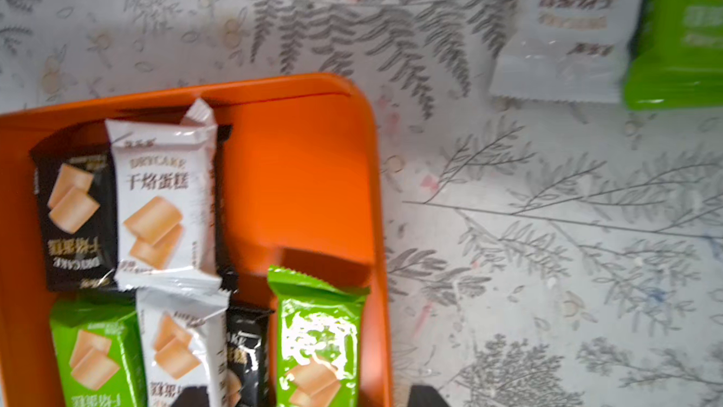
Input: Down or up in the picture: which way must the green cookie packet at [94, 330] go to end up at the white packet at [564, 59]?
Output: up
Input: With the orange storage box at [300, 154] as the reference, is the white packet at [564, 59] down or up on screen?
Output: up
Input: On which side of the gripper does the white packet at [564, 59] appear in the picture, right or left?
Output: right
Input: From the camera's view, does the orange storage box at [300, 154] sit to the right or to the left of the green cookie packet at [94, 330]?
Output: right
